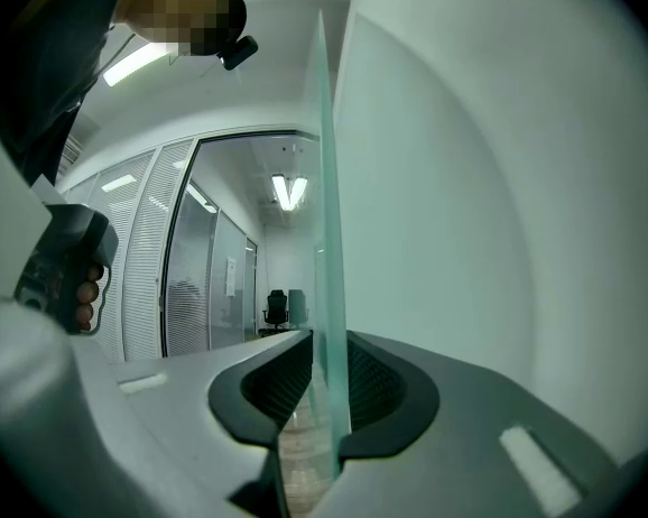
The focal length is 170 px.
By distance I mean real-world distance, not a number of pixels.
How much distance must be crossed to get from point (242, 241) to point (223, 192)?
3.556 feet

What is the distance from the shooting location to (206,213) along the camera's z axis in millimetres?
1872

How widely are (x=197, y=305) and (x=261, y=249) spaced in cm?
263.8

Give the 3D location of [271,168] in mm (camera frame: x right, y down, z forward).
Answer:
(-1028, -1745, 2985)

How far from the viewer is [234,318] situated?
2.661 meters

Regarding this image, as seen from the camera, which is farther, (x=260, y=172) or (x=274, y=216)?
(x=274, y=216)

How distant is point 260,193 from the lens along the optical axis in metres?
3.689

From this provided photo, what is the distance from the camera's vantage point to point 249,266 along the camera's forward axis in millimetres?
3578

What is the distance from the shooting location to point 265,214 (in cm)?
429.3

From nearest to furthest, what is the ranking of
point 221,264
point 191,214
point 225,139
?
point 225,139, point 191,214, point 221,264

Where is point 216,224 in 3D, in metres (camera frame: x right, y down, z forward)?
(-1.493, -0.464, 2.124)

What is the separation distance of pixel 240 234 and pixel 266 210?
142.3 centimetres

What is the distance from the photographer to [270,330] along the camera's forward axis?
3.803 m

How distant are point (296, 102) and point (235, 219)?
2177 millimetres

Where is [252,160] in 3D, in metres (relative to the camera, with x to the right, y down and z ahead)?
(-1.324, -1.787, 2.722)

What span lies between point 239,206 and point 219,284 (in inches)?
56.81

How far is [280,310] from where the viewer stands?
377.1 centimetres

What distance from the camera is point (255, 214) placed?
3715 mm

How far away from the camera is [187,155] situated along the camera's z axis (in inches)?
36.88

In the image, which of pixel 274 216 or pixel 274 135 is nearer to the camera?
pixel 274 135

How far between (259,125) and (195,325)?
2086 millimetres

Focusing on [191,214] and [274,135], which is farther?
[191,214]

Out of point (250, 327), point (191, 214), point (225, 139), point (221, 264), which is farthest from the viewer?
point (250, 327)
